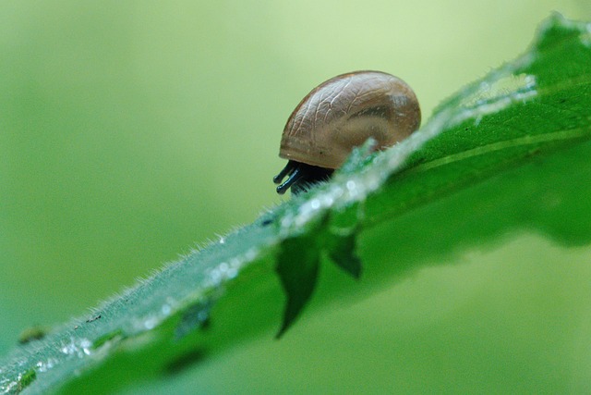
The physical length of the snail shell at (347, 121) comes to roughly 1.2 centimetres.
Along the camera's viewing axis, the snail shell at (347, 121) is 7.8 centimetres out.
